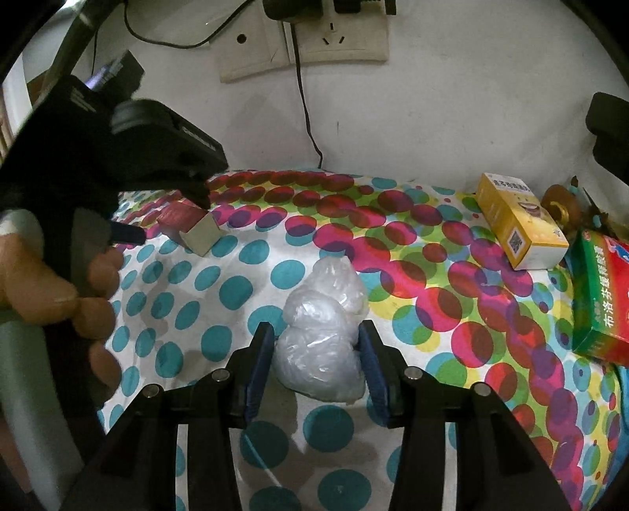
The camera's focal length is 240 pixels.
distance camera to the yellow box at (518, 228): 122 millimeters
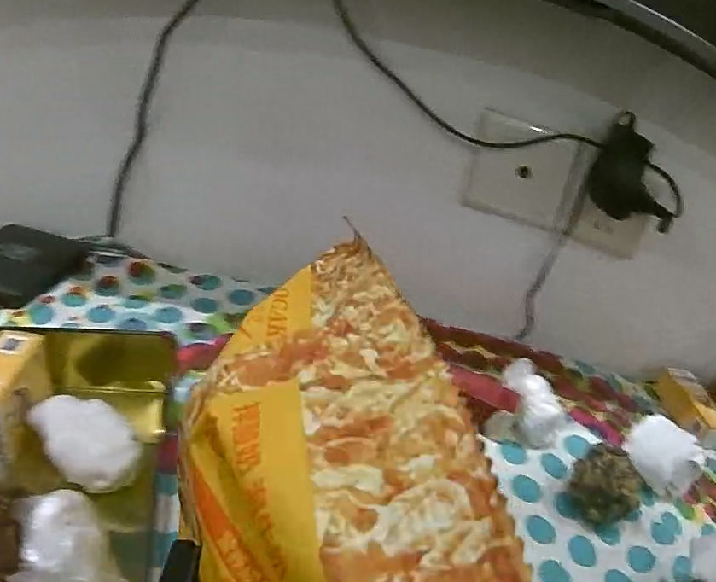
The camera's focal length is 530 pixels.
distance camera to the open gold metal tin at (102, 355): 296 millimeters
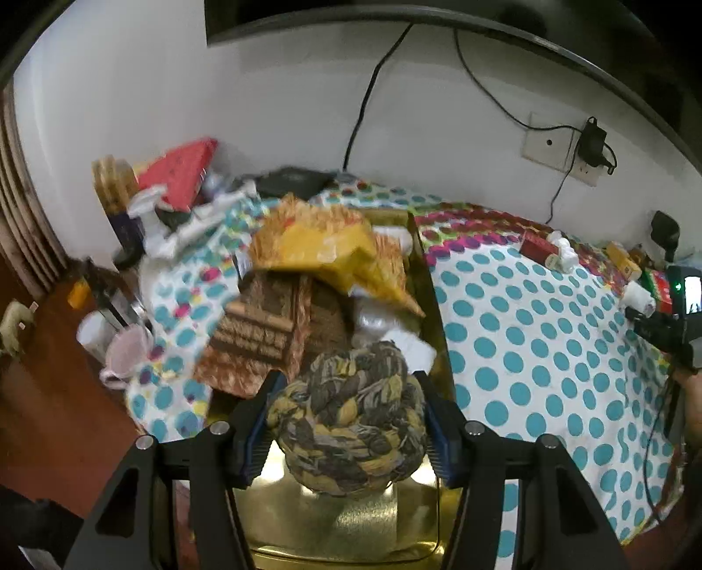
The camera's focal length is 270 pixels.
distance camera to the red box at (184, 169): 415 millimeters
